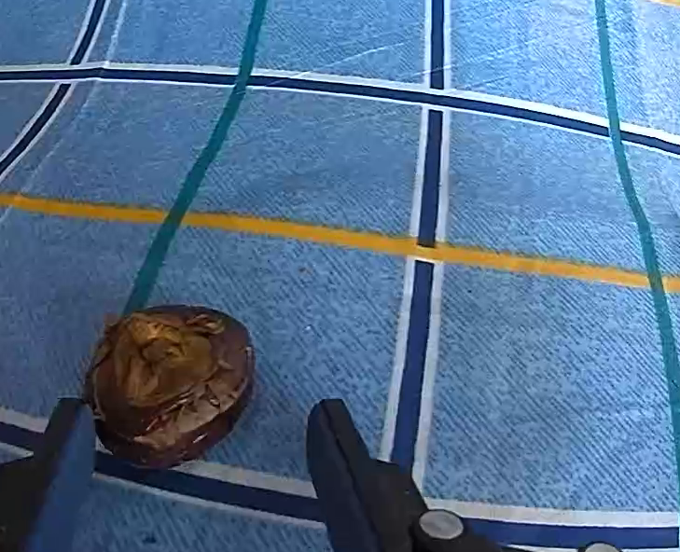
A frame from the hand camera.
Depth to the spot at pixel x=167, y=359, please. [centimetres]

11.7

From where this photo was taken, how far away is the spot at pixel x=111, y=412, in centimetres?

11.2

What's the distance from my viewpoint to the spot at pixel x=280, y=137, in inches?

7.9

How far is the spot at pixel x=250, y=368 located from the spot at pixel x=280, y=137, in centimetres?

10.4

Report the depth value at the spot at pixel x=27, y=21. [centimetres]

23.1

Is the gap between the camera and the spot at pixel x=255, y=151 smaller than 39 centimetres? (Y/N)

Y

